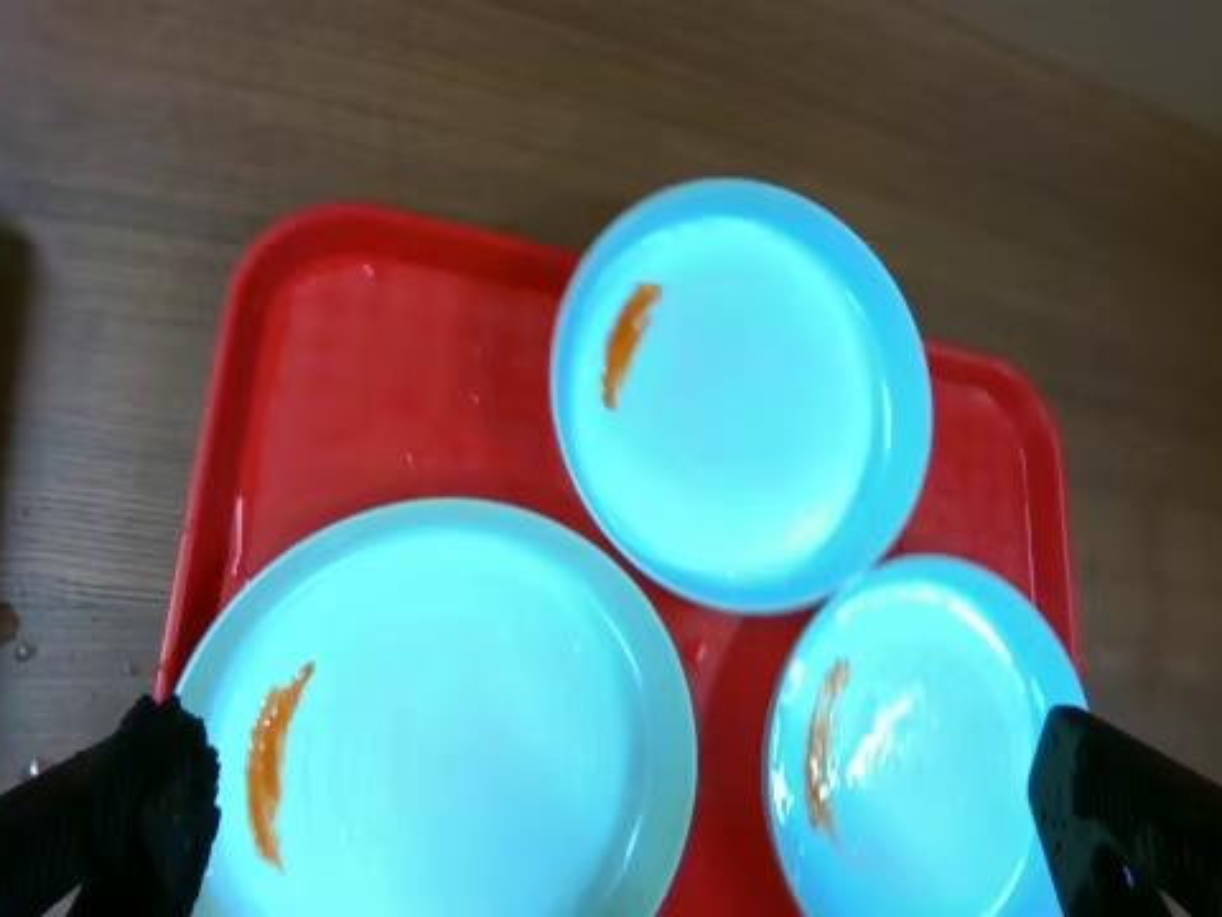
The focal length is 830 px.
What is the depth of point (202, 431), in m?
0.281
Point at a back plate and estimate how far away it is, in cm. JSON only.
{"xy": [742, 388], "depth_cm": 37.0}
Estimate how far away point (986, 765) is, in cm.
38.7
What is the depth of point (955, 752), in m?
0.381
